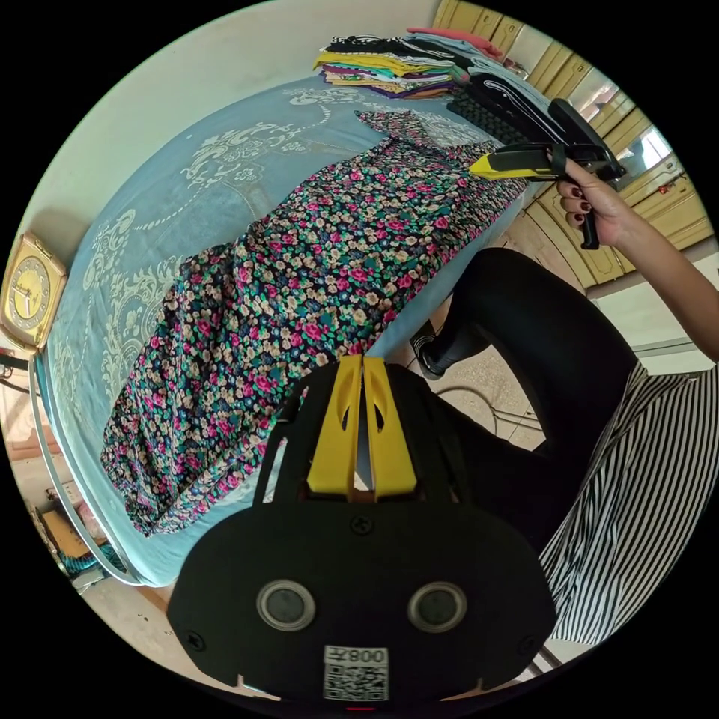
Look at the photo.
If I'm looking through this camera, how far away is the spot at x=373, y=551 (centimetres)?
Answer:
4.1
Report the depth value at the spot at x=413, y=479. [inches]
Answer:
2.5
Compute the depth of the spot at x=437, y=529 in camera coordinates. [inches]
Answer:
1.8
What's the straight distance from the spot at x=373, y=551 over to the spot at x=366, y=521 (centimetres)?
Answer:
0.9
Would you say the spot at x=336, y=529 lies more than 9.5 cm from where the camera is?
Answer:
No.
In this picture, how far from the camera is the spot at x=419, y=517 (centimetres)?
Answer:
4.8
